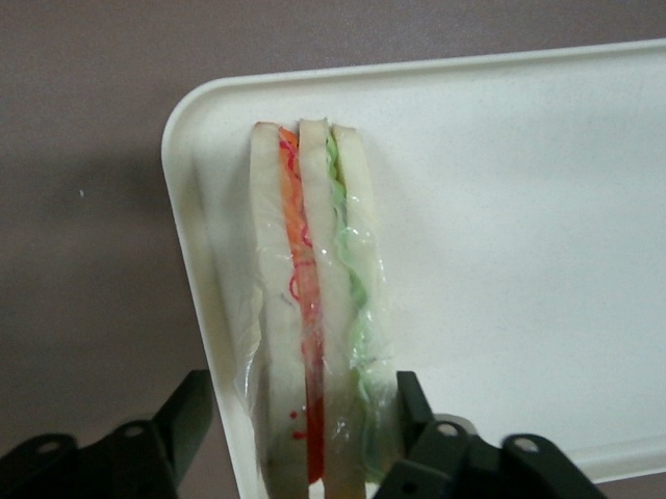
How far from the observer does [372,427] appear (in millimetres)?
127

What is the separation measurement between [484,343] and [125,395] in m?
0.207

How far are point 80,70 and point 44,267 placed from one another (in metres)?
0.096

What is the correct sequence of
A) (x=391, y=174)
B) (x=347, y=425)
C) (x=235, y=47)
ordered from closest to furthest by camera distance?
(x=347, y=425) → (x=235, y=47) → (x=391, y=174)

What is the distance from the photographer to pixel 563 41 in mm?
191

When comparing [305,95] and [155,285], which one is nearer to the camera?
[305,95]

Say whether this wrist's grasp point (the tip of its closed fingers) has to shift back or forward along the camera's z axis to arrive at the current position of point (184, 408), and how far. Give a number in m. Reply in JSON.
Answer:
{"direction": "back", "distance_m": 0.038}

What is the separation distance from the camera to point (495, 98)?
0.194 metres

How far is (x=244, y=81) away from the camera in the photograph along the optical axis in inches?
7.06

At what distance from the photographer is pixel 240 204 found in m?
0.194

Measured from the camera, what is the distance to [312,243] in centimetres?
14.7

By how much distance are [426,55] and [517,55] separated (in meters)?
0.044

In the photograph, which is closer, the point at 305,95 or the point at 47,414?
the point at 305,95

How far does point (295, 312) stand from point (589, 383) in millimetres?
221

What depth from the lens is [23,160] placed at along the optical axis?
182mm

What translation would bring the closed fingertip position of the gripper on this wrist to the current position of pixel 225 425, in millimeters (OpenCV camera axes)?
(-51, 45, 65)

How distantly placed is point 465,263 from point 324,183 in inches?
3.89

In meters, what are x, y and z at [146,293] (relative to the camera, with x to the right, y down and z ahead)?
(-0.098, 0.020, 0.208)

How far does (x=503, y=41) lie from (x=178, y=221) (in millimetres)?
175

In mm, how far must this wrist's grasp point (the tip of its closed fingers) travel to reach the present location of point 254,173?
88

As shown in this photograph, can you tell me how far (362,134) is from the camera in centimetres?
19.2

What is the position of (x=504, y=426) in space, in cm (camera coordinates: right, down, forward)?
(10.7, 11.0, 25.6)

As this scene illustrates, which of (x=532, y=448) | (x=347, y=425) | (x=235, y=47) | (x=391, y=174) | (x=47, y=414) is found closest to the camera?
(x=532, y=448)

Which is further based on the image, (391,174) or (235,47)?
(391,174)

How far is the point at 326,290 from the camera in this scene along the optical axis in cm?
13.7

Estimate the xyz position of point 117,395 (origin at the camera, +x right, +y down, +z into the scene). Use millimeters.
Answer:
(-122, 79, 224)

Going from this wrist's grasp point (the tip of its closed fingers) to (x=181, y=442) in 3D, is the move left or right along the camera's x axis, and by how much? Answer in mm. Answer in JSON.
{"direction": "left", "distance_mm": 35}
